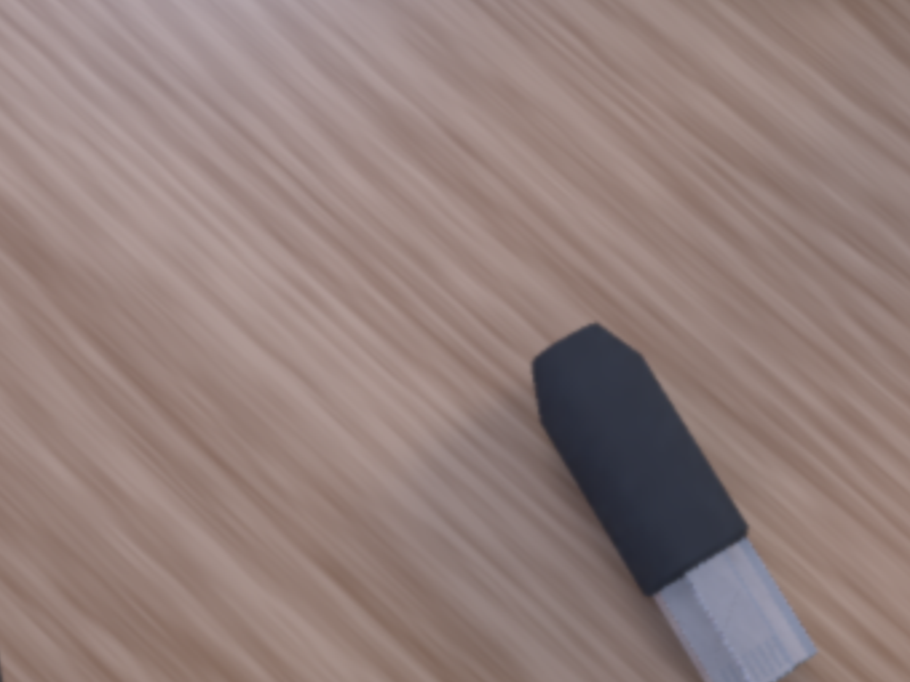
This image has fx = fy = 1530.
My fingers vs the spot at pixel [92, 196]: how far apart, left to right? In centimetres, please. left: 6.5
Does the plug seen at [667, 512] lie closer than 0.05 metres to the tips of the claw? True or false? true
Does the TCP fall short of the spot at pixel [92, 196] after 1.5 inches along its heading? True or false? true
